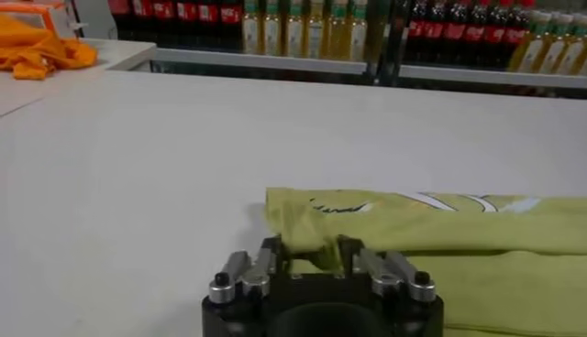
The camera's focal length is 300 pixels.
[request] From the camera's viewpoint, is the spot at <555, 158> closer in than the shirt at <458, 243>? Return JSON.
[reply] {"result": false}
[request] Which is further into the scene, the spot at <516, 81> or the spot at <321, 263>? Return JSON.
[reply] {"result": "spot at <516, 81>"}
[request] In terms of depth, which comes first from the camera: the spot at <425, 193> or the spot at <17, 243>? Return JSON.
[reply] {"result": "spot at <17, 243>"}
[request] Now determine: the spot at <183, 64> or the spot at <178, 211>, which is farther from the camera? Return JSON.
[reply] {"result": "spot at <183, 64>"}
